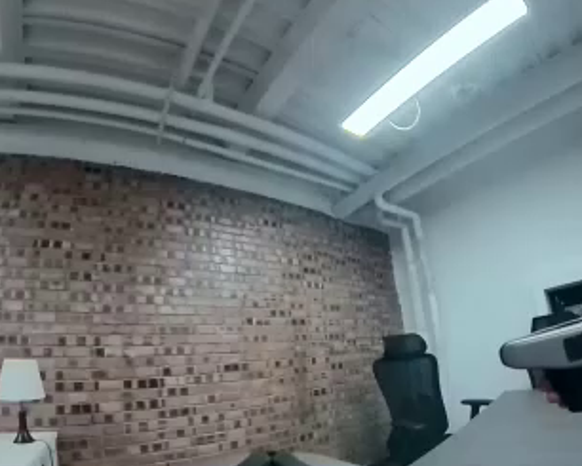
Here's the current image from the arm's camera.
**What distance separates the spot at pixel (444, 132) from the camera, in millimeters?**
2199 millimeters

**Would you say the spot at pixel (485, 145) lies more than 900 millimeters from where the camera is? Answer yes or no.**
Yes

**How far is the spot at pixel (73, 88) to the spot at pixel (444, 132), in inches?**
105.7 inches

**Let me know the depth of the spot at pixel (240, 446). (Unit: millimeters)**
1404 millimeters

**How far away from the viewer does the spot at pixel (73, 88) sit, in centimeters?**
163.9 centimeters

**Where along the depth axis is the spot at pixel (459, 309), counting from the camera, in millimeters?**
2345 millimeters

